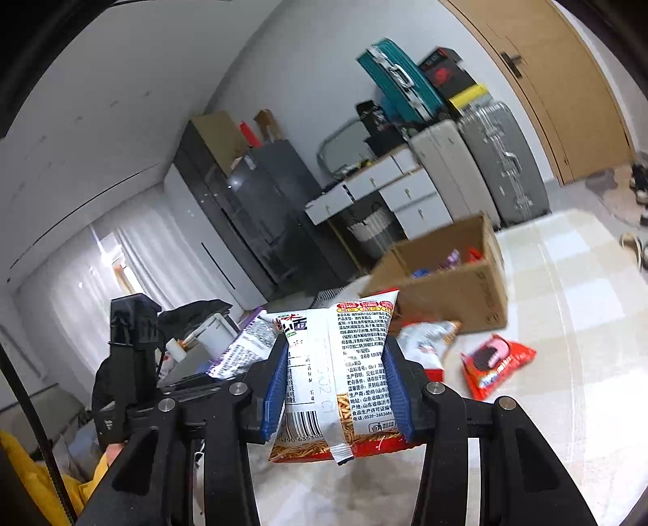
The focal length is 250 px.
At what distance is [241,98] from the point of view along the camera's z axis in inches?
89.91

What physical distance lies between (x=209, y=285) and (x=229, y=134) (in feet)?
7.555

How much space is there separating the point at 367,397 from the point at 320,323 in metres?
0.042

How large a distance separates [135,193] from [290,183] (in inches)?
108.50

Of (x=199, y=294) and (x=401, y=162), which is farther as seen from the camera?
(x=199, y=294)

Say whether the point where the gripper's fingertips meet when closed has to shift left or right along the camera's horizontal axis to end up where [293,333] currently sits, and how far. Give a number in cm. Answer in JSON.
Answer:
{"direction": "left", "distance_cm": 2.1}

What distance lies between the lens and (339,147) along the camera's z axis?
87.49 inches

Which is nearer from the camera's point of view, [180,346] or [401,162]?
[180,346]

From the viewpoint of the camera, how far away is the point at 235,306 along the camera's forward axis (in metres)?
3.814

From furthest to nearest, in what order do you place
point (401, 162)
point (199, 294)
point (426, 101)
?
point (199, 294) > point (401, 162) > point (426, 101)

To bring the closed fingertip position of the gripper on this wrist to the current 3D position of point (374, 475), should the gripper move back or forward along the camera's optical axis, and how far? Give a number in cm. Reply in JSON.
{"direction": "forward", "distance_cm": 9.0}

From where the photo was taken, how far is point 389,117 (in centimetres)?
145.6

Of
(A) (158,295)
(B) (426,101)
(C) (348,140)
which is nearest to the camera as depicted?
(B) (426,101)

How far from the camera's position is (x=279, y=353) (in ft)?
0.334

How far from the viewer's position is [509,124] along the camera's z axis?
946mm

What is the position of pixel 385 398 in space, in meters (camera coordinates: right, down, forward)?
(0.022, 0.051, 0.098)

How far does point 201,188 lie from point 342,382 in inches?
139.90

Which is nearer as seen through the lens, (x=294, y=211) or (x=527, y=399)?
(x=527, y=399)

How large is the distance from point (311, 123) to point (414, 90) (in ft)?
4.352

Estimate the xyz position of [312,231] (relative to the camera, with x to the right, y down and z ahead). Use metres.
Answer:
(-0.218, -0.484, 2.362)

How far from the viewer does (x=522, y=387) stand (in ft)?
0.648

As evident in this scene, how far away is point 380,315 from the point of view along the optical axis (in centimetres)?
12.2

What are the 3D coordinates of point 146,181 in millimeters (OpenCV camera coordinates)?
(-2911, -1550, 2780)

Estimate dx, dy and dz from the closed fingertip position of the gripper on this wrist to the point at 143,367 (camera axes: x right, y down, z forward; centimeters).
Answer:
(-14.0, 2.6, 0.4)

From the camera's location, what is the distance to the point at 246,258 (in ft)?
10.581

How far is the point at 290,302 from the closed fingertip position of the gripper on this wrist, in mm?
3036

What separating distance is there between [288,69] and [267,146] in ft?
3.002
